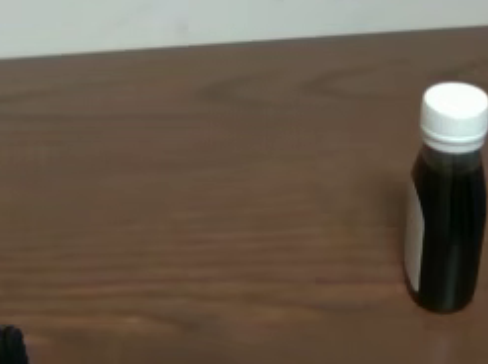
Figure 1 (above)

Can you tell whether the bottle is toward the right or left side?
right
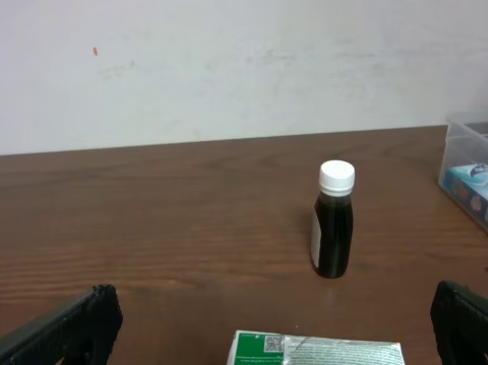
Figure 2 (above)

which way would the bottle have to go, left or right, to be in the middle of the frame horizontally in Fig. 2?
left
